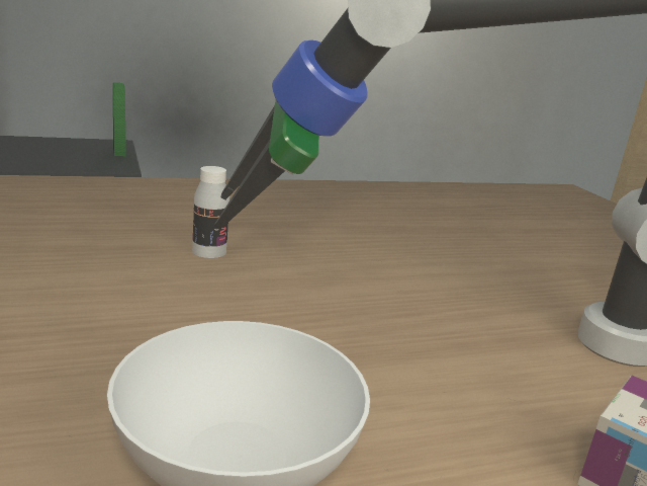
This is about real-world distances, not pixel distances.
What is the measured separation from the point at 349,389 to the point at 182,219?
0.493 m

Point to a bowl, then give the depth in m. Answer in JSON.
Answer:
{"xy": [238, 406], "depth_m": 0.483}

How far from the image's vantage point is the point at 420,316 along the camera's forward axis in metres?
0.678

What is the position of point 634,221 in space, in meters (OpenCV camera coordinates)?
(0.298, -0.021, 0.597)

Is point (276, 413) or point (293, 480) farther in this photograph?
point (276, 413)

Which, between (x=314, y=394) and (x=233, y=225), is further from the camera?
(x=233, y=225)

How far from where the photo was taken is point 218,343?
493 millimetres

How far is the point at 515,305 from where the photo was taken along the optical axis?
733 mm

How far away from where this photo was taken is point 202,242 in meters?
0.752

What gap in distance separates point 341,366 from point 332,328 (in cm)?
16.5

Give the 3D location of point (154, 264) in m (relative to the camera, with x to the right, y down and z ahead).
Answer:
(-0.197, 0.025, 0.723)

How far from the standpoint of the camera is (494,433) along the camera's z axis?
50.0cm

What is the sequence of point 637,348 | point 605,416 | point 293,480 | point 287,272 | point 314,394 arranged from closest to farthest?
point 293,480, point 605,416, point 314,394, point 637,348, point 287,272

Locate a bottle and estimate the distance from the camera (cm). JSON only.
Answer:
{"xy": [208, 214], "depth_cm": 73.8}

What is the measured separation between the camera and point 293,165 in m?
0.528

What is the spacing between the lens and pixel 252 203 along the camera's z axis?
0.974m

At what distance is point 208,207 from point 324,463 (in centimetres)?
43.2

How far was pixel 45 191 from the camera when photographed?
91.4 centimetres

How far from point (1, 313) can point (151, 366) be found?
0.725 feet
